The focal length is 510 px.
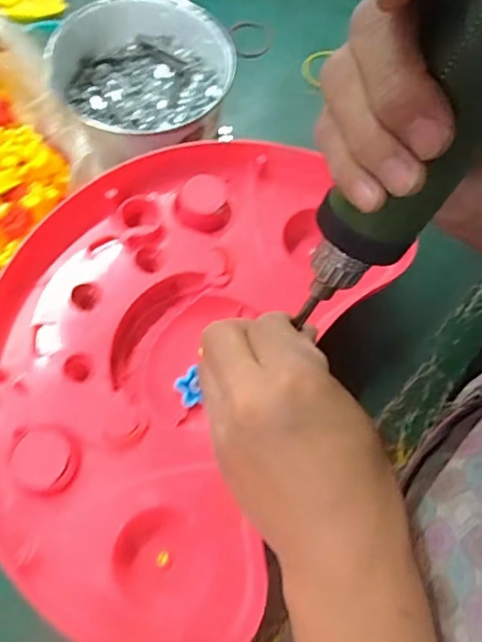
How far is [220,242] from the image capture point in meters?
0.369

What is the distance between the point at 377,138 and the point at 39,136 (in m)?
0.289

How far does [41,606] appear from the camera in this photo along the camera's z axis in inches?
9.54

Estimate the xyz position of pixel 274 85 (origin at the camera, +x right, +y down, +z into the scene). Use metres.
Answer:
(0.026, -0.211, 0.484)

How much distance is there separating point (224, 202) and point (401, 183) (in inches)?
8.04

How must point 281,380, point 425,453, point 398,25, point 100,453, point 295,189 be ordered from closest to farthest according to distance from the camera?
point 398,25
point 281,380
point 100,453
point 425,453
point 295,189

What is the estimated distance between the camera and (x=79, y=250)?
352 millimetres

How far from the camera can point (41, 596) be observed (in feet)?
0.806

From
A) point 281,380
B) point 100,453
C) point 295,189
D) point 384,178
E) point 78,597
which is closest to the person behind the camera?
point 384,178

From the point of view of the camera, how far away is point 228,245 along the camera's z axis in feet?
1.211

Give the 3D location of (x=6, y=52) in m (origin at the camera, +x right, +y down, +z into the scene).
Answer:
(-0.173, -0.195, 0.367)

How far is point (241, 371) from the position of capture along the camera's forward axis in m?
0.228

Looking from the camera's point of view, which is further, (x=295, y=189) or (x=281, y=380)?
(x=295, y=189)

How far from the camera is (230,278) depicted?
35.8 cm

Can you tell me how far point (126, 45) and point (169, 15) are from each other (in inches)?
1.93

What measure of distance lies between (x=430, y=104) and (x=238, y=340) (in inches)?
4.78

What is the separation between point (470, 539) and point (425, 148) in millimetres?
151

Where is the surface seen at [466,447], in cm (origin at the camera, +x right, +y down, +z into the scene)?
(10.4, 6.0, 25.3)

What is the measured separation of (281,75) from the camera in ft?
1.604

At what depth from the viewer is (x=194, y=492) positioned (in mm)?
292

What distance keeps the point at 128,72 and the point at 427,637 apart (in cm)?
45.3

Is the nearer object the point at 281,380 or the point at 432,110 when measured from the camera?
the point at 432,110
